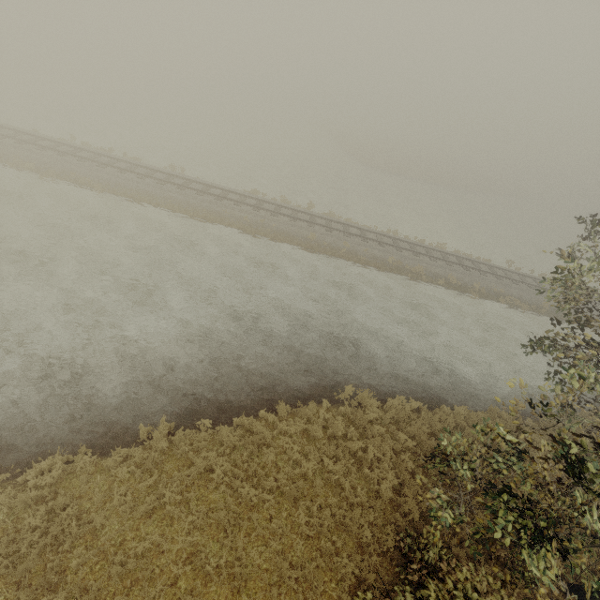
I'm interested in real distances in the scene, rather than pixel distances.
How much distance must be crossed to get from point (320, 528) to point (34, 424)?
870 cm

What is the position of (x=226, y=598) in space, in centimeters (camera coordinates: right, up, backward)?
(-169, -686, -689)

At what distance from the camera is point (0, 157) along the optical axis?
19922 millimetres

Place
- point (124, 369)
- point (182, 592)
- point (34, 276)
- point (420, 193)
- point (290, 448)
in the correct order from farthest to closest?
point (420, 193), point (34, 276), point (124, 369), point (290, 448), point (182, 592)

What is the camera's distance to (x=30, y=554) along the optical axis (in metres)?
6.66

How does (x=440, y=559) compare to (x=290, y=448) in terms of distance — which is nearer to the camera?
(x=440, y=559)

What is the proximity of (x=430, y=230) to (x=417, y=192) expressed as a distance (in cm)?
1432

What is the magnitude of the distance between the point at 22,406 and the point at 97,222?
1224cm

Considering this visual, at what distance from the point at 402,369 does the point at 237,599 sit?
10362mm

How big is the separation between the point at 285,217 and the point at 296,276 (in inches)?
252

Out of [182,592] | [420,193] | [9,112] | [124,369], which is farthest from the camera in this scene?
[420,193]

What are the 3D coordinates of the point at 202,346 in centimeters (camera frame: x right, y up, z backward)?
(-406, -192, -1244)

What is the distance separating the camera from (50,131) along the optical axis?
2738 cm

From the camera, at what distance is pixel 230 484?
28.6ft

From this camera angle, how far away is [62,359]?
10539 mm

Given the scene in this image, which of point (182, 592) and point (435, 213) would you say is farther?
point (435, 213)

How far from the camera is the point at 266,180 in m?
31.0

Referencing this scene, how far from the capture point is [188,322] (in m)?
13.3

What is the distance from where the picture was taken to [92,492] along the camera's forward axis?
25.1 ft

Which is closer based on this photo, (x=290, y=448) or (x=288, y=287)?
(x=290, y=448)

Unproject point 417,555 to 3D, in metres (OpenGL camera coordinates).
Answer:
(2.82, -6.13, -7.20)
